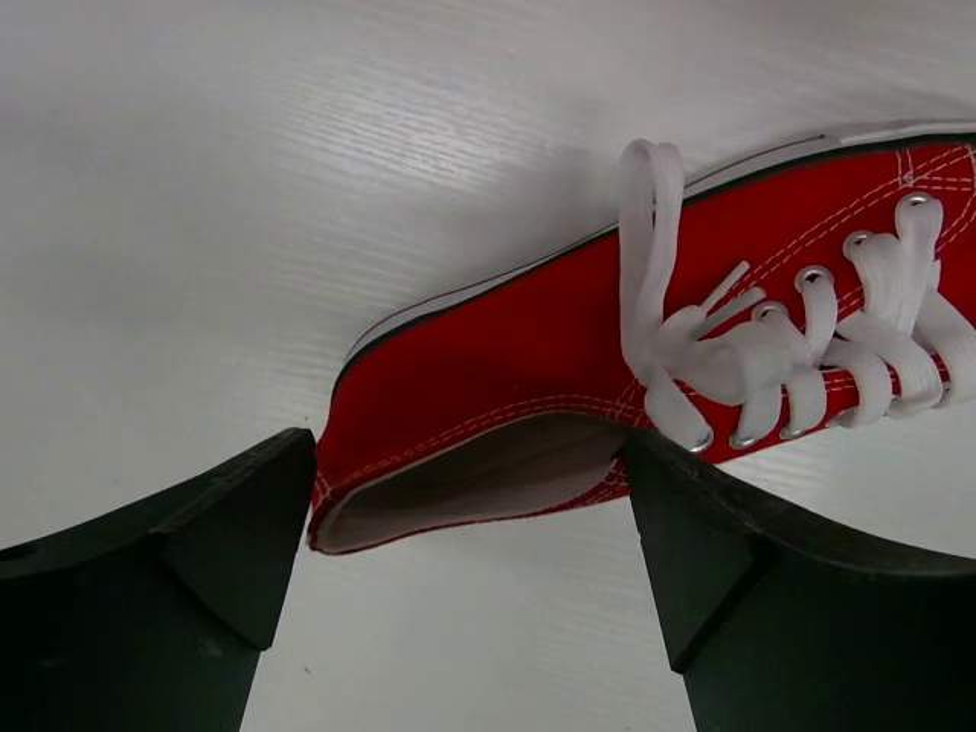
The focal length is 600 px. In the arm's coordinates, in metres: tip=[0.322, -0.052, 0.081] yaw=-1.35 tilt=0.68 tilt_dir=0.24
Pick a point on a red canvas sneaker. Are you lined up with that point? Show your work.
Red canvas sneaker: pixel (485, 404)
Going straight down, the gripper lands at: (470, 427)
Error right in the image ~ 0.004 m
Error up in the image ~ 0.005 m
Image right, in the arm's axes = (cos(yaw), sin(yaw)) = (cos(-1.35), sin(-1.35)) = (0.219, -0.976)
Image up, in the arm's axes = (-sin(yaw), cos(yaw)) = (0.976, 0.219)
Move = error right * image right + error up * image up = 0.004 * (0.219, -0.976) + 0.005 * (0.976, 0.219) = (0.006, -0.003) m
Goal = tip + move = (0.322, -0.052) + (0.006, -0.003) = (0.328, -0.055) m
Length of the move = sqrt(0.006**2 + (-0.003)**2) = 0.007 m
Lined up (within 0.02 m)? 0.007 < 0.02, so yes
